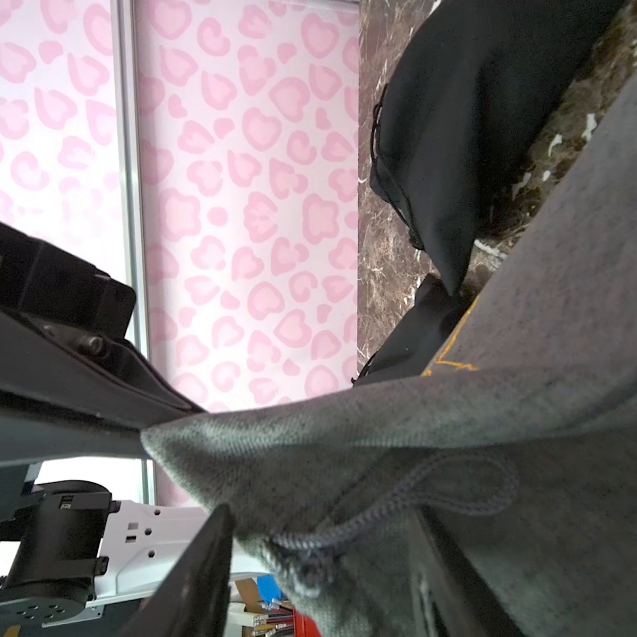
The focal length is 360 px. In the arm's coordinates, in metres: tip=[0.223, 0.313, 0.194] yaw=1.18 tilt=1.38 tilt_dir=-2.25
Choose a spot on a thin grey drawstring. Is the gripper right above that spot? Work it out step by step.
Thin grey drawstring: at (306, 553)
Where the gripper would land: (320, 523)
Gap right in the picture ~ 0.007 m, ignoring height (the point only appears left of the landing spot because of the viewpoint)
Gap up in the picture ~ -0.001 m
Picture right, in the arm's axes = (cos(yaw), sin(yaw)) = (cos(1.18), sin(1.18)) = (0.381, 0.925)
Picture up, in the arm's axes = (-sin(yaw), cos(yaw)) = (-0.925, 0.381)
Move = gap right * picture right + gap up * picture up = 0.007 * (0.381, 0.925) + (-0.001) * (-0.925, 0.381) = (0.004, 0.006) m
New position = tip + move = (0.223, 0.313) + (0.004, 0.006) = (0.227, 0.319) m
Distance to move = sqrt(0.004**2 + 0.006**2) = 0.007 m
Lined up (within 0.02 m)? 0.007 < 0.02, so yes
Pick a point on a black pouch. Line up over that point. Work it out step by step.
Black pouch: at (489, 62)
Where the gripper would land: (320, 523)
Gap right in the picture ~ -0.118 m, ignoring height (the point only appears right of the landing spot because of the viewpoint)
Gap up in the picture ~ 0.165 m
Picture right, in the arm's axes = (cos(yaw), sin(yaw)) = (cos(1.18), sin(1.18)) = (0.381, 0.925)
Picture up, in the arm's axes = (-sin(yaw), cos(yaw)) = (-0.925, 0.381)
Move = gap right * picture right + gap up * picture up = -0.118 * (0.381, 0.925) + 0.165 * (-0.925, 0.381) = (-0.198, -0.046) m
New position = tip + move = (0.223, 0.313) + (-0.198, -0.046) = (0.025, 0.267) m
Distance to move = sqrt((-0.198)**2 + (-0.046)**2) = 0.203 m
Already lined up (within 0.02 m)? 0.203 >= 0.02, so no
